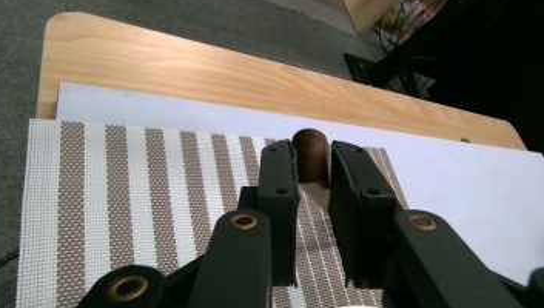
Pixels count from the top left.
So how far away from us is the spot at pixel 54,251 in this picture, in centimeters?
16.5 centimeters.
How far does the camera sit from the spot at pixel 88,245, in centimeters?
17.3 centimeters.
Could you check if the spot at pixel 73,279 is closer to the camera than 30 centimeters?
Yes.
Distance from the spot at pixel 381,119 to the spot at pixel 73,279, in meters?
0.361 meters.
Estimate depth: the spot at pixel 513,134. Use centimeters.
65.9 centimeters.
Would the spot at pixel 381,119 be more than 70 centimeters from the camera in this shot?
No.
